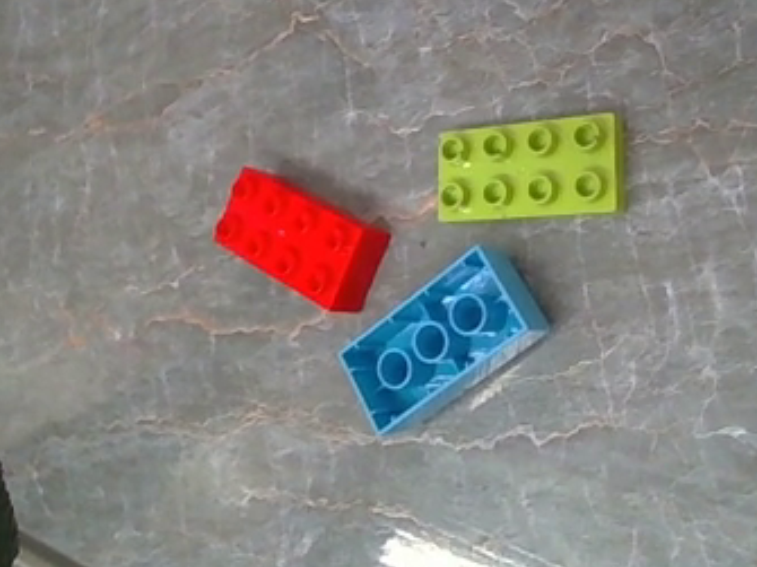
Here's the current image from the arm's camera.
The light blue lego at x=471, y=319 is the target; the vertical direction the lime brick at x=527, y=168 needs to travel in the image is down.
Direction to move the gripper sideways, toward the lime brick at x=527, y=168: right.
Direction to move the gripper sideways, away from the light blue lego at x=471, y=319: left.
